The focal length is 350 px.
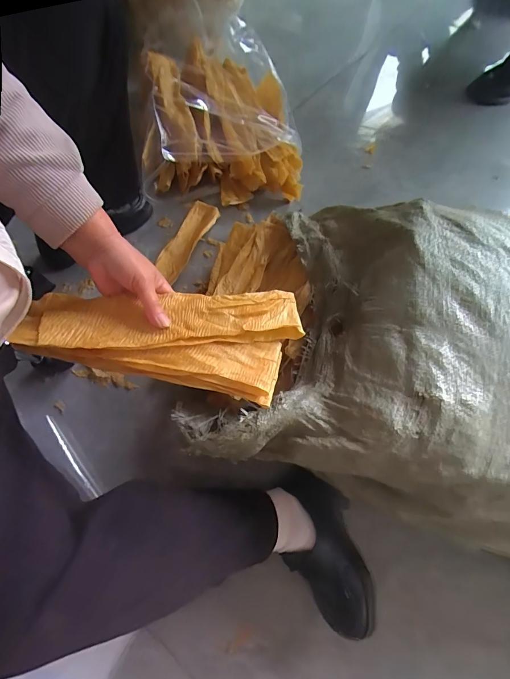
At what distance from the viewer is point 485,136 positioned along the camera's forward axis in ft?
2.748

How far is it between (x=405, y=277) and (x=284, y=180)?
1.428ft

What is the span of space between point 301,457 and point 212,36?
3.283 feet

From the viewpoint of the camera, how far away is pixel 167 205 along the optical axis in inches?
32.30

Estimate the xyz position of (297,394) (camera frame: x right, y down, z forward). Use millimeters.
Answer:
(59, 76, 485)

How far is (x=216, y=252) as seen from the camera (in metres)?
0.769

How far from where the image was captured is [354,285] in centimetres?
54.6

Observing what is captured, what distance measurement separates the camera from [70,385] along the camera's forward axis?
681 mm

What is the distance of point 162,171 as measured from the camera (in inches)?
30.53

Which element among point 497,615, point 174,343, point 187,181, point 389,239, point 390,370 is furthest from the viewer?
point 187,181

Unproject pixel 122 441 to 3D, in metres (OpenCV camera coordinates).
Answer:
(-0.253, 0.195, 0.664)

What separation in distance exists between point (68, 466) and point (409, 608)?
64.8cm

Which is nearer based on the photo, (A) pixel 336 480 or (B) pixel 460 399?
(B) pixel 460 399

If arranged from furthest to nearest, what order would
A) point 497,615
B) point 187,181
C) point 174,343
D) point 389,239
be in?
point 187,181
point 497,615
point 389,239
point 174,343

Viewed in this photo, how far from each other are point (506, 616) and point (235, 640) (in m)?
0.449

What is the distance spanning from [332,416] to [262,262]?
323mm

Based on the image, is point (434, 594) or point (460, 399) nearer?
point (460, 399)

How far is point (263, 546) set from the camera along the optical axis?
1.628 feet

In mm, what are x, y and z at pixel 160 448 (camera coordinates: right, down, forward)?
(-178, 206, 659)

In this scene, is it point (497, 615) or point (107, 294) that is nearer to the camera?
point (107, 294)

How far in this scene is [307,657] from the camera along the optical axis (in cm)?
56.6

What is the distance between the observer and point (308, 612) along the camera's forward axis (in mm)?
588

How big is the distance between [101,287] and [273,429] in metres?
0.280
